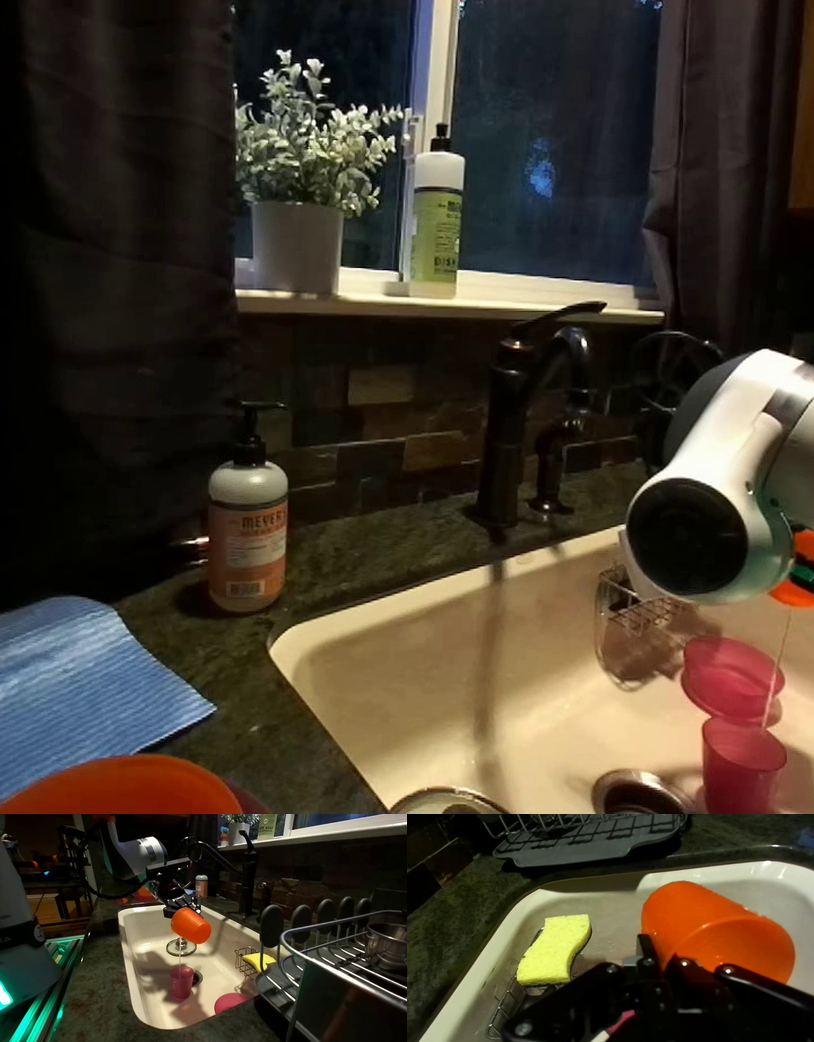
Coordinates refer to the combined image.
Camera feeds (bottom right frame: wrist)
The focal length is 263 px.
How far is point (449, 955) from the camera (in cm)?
29.0
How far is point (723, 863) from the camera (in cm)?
37.7
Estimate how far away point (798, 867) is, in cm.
33.8
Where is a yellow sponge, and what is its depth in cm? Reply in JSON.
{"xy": [557, 949], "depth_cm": 34.3}
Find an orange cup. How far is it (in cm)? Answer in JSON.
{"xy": [690, 913], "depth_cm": 15.0}
